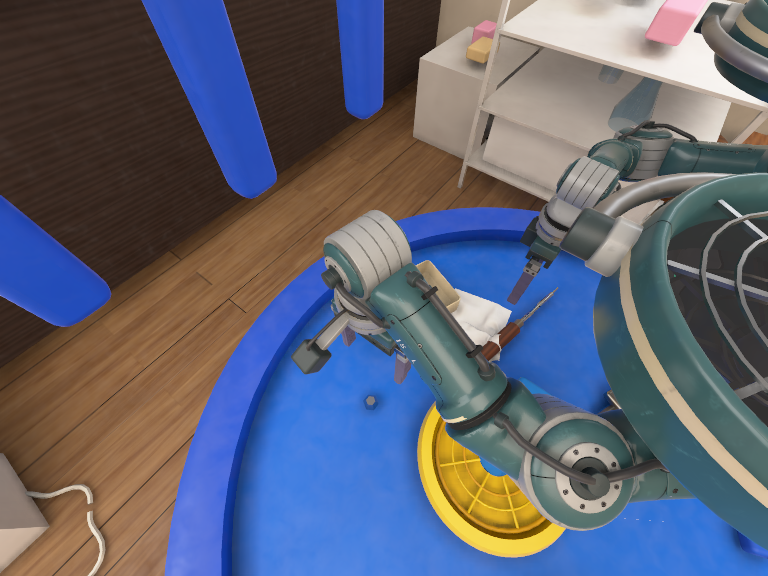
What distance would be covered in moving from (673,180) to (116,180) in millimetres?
1633

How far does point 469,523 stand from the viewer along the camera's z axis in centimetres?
50.4

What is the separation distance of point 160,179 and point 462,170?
5.025 feet

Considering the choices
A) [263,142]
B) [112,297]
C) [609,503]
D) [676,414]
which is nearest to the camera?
[676,414]

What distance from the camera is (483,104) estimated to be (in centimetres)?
166.6

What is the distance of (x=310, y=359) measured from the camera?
0.30 meters

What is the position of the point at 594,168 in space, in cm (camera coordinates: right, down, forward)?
(26.2, -14.9, 42.0)

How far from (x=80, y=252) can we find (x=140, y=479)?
2.909ft

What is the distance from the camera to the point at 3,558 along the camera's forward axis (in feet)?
3.48

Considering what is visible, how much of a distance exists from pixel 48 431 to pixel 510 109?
2418 millimetres

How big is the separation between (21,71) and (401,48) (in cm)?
194.6

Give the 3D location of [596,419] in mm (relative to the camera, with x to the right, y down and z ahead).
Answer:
(154, 95, 244)

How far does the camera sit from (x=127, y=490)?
120.6 centimetres

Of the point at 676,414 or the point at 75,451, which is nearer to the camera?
the point at 676,414

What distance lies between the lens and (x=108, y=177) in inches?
49.22

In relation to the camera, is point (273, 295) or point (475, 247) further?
point (273, 295)

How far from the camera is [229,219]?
193.1 centimetres

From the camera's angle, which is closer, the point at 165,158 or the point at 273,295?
the point at 165,158

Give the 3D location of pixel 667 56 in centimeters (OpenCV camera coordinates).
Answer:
(106.6, -87.1, 126.7)

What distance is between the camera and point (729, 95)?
3.667 feet

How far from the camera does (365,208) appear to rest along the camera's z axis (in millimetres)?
1989

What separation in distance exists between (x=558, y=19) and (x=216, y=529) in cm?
205.1

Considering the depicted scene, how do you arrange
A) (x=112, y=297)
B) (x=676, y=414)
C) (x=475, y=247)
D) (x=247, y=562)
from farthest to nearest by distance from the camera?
(x=112, y=297) > (x=475, y=247) > (x=247, y=562) > (x=676, y=414)
